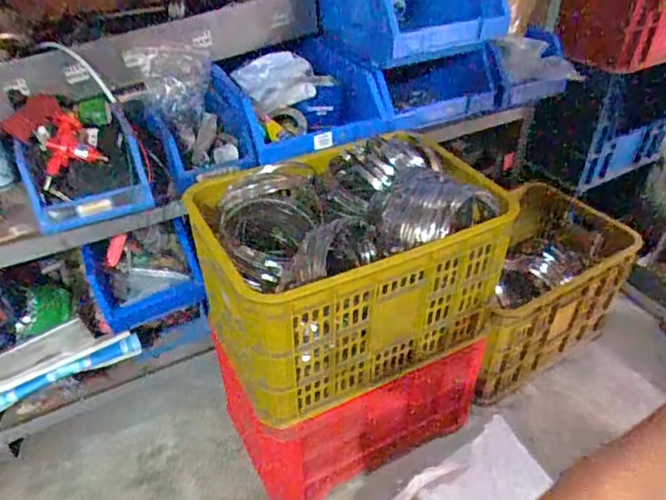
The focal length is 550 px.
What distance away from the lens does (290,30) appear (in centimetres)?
132.9

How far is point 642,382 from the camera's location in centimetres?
154.5

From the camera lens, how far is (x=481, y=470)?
112.5 centimetres

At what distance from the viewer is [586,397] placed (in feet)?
4.83

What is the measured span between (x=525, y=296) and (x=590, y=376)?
27.8 centimetres

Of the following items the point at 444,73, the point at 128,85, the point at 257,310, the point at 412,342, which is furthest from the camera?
the point at 444,73

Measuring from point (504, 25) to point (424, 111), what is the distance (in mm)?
331

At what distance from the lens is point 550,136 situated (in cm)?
154.6

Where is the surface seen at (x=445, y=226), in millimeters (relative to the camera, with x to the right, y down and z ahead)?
(191, -41, 929)

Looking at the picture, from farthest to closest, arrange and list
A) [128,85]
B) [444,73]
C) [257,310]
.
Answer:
[444,73] > [128,85] > [257,310]

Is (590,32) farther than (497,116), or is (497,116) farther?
(497,116)

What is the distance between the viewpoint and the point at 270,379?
0.93 meters

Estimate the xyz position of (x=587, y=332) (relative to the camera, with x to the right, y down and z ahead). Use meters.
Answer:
(0.719, 0.234, 1.546)

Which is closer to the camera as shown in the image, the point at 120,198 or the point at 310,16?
the point at 120,198

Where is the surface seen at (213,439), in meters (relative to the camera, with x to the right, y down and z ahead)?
(-0.297, 0.471, 1.360)

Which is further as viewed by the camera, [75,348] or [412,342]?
[75,348]

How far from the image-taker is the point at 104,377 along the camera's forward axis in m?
1.29

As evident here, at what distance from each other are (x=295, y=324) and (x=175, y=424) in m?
0.68

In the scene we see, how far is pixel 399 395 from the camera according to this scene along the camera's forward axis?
1.30 m

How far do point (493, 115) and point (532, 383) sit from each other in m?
0.70

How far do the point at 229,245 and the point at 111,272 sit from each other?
0.39 meters

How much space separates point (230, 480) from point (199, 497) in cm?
8.1

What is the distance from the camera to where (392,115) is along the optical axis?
122.6cm
